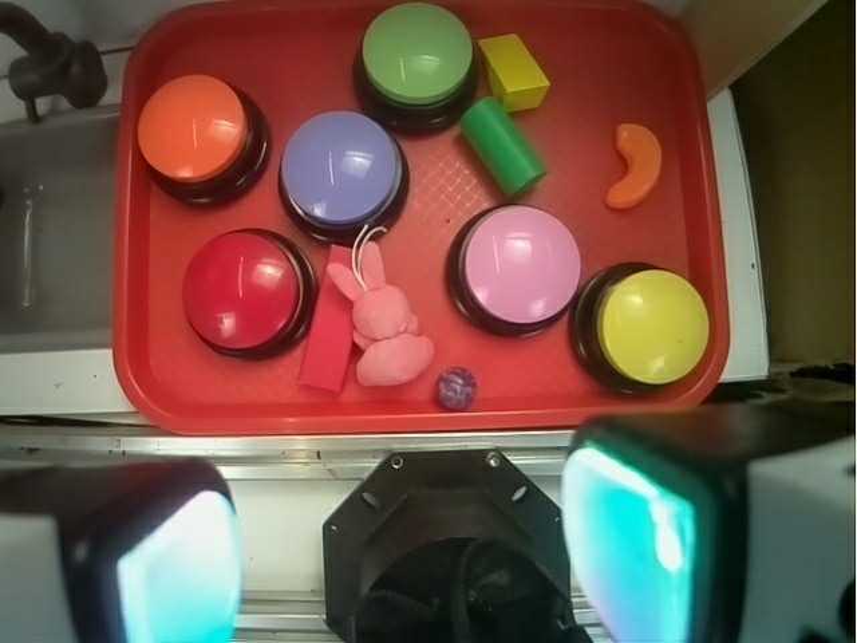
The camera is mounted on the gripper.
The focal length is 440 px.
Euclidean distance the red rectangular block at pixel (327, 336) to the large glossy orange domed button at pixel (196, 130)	6.2 in
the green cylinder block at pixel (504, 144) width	1.1 in
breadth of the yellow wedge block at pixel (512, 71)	1.4 in
